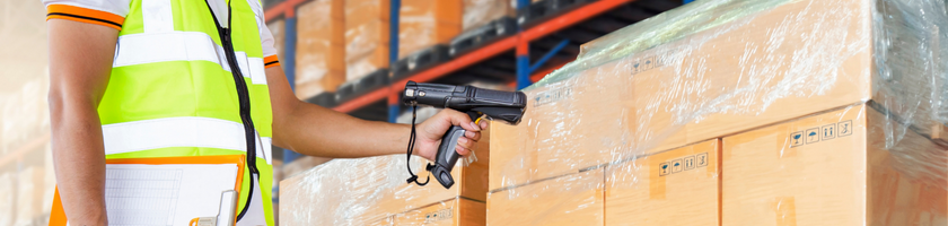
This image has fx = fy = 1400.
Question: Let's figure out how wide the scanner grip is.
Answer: 0.1 feet

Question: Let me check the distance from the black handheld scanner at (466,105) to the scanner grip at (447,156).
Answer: Somewhere around 0.3 feet.

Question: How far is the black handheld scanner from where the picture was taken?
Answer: Somewhere near 7.2 feet.

